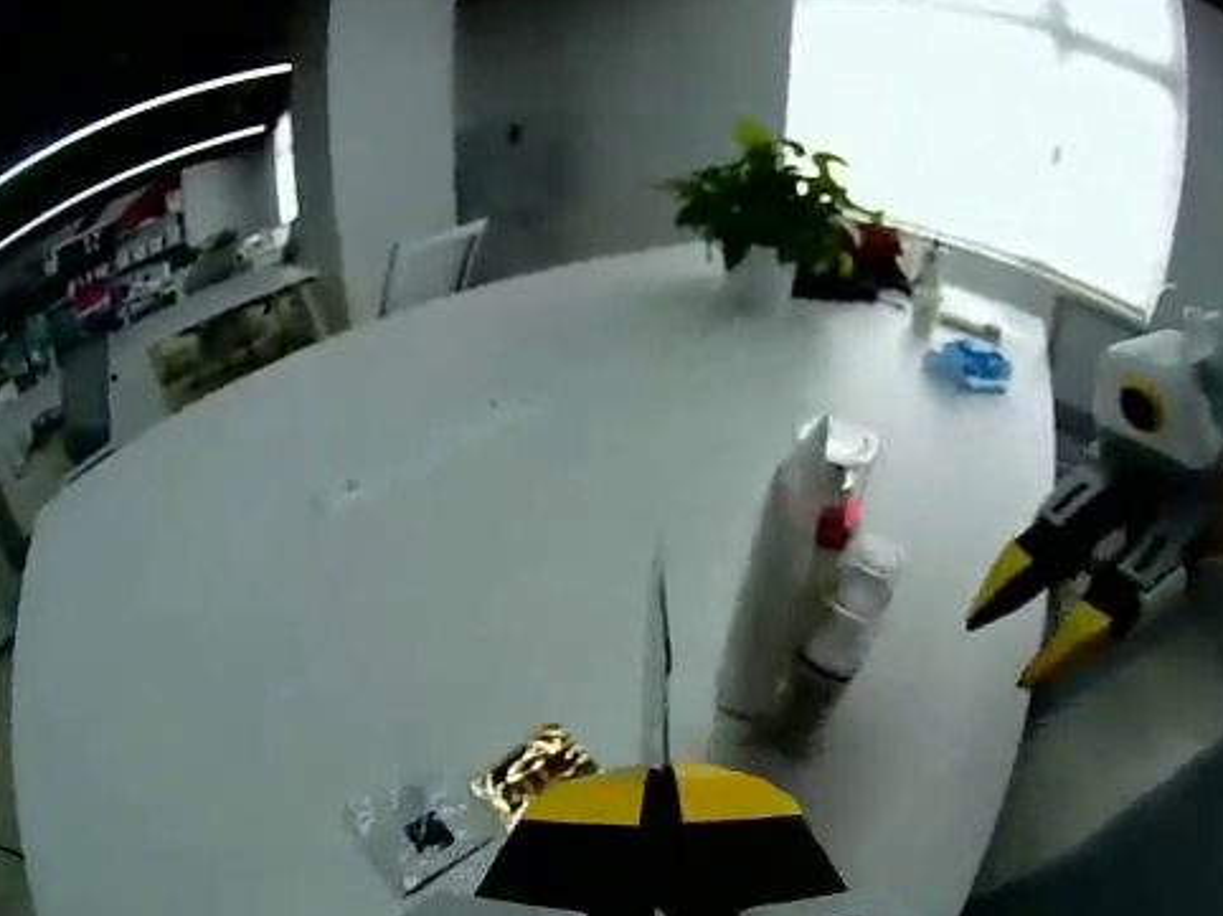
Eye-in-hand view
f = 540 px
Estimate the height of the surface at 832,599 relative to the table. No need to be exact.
12 centimeters.
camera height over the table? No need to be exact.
27 centimeters.
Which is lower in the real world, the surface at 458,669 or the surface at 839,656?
The surface at 458,669.
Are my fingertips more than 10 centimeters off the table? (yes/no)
Yes.
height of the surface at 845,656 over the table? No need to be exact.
9 centimeters.
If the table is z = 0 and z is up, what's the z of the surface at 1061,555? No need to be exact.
13 centimeters.
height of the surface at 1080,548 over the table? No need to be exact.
14 centimeters.
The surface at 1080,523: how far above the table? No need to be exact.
15 centimeters.
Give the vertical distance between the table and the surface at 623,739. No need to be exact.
0 centimeters.
